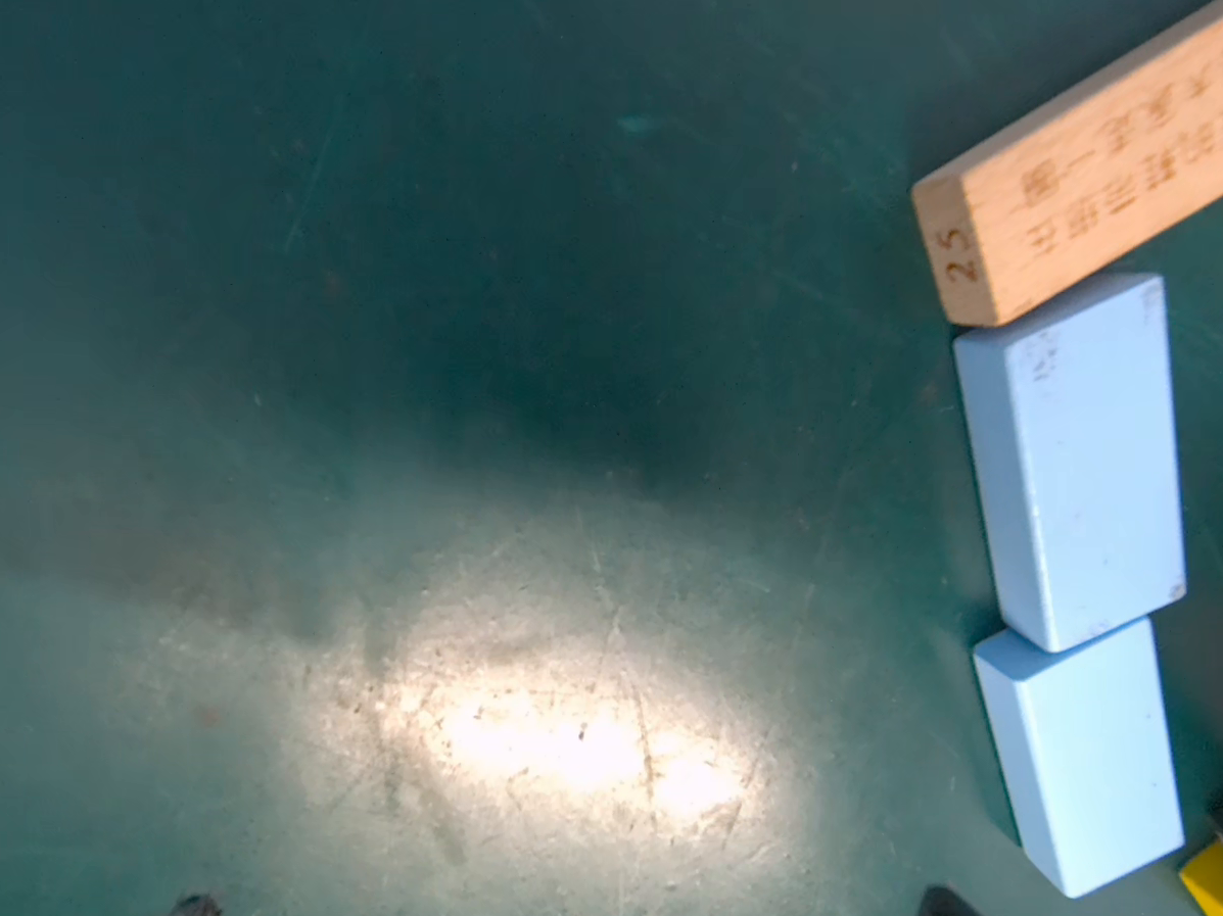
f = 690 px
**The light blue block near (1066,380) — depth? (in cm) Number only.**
11.6

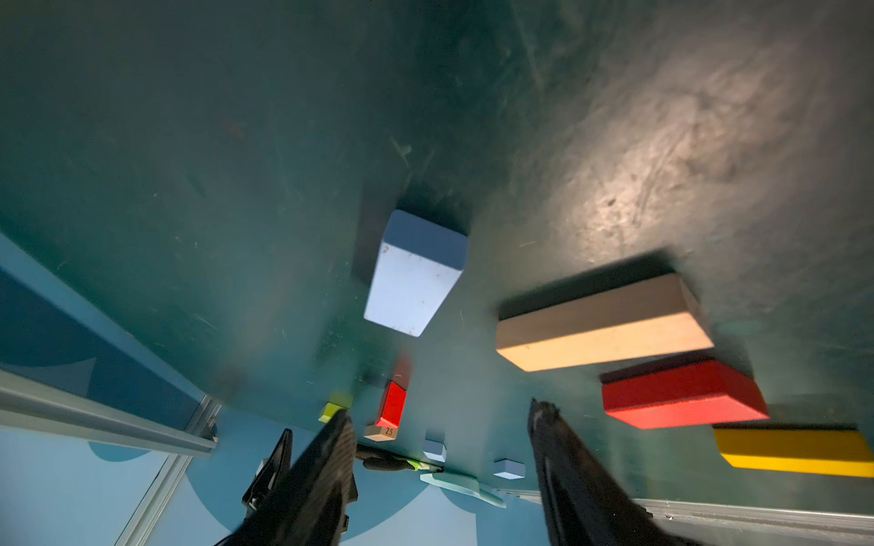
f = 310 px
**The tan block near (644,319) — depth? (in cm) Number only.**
10.0

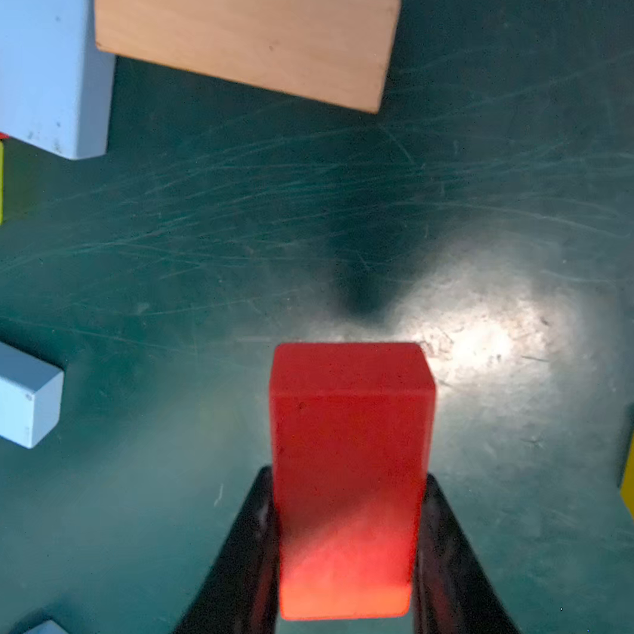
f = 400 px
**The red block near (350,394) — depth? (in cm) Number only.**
7.2

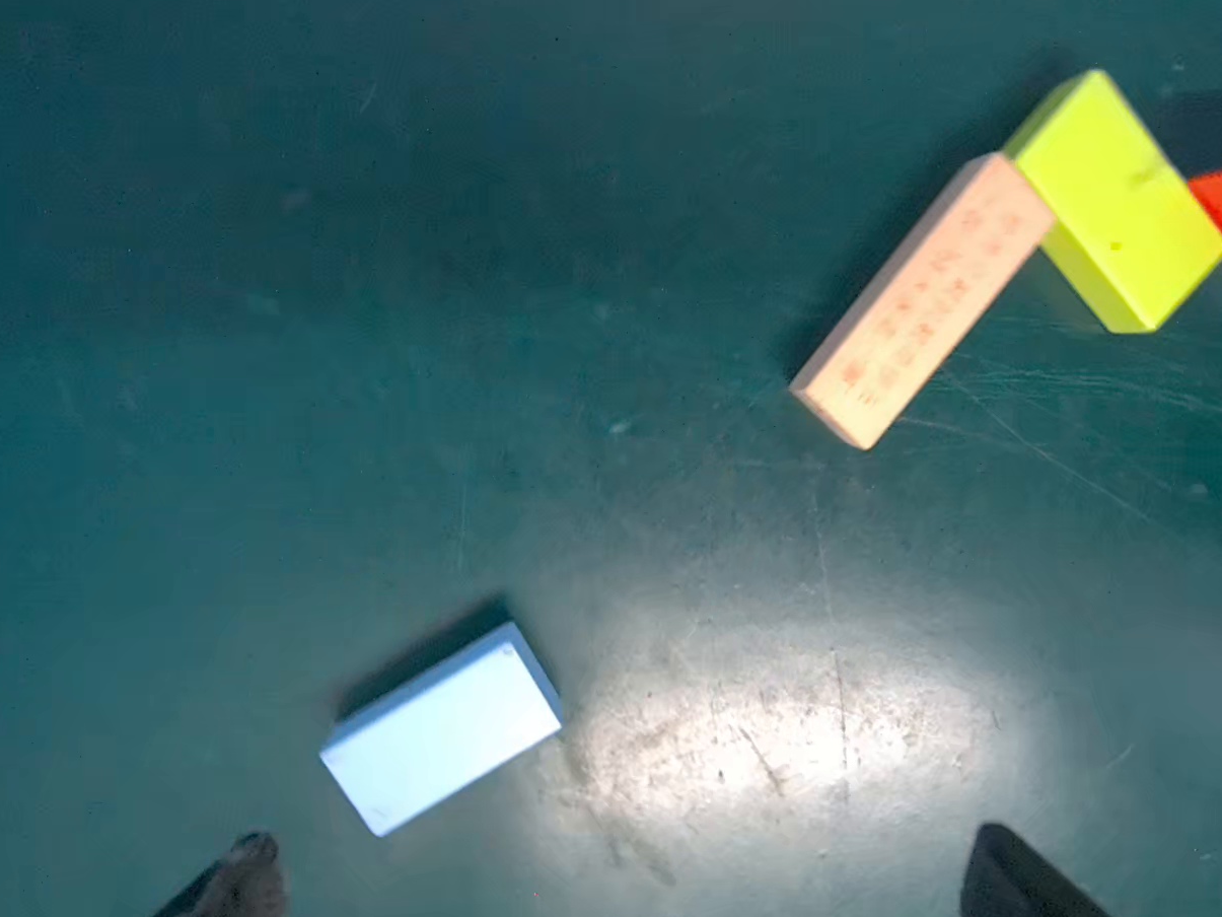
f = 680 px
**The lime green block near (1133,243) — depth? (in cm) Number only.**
18.2

